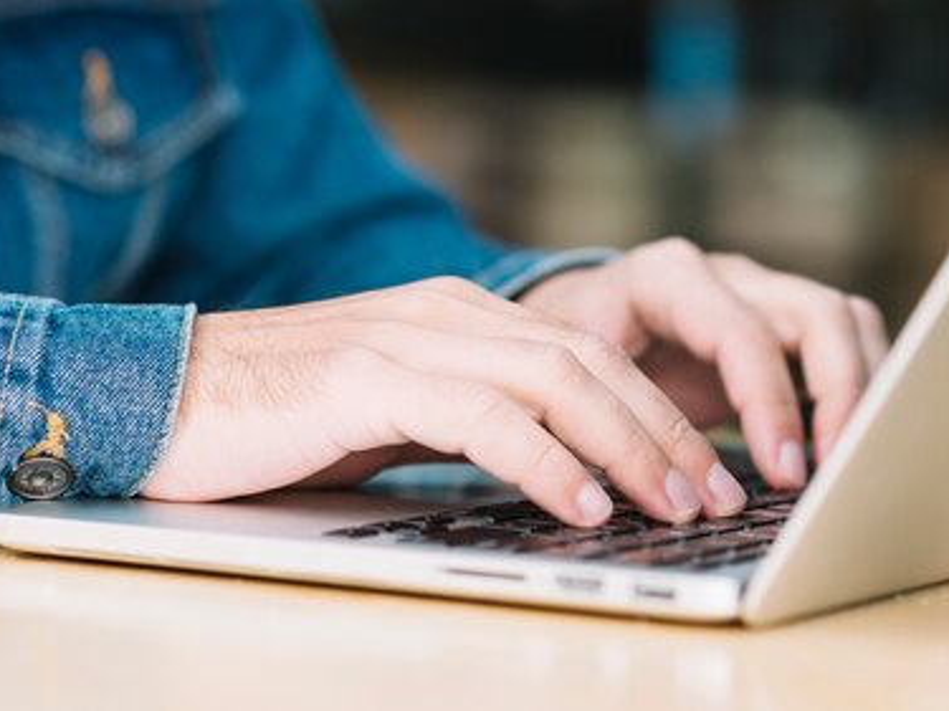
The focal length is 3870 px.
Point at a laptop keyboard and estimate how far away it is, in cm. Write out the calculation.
Pixel: (598, 542)
Edge pixels: (330, 532), (780, 527)
Size in pixels = sqrt((780 - 330)^2 + (532 - 527)^2) = 450 px
Actual size: about 17.0 cm
Distance = focal length * actual size / size in pixels = 3870 * 17.0 / 450 = 146.2 cm
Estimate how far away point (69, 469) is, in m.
1.53
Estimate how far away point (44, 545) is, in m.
1.48
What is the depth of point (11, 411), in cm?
153.3
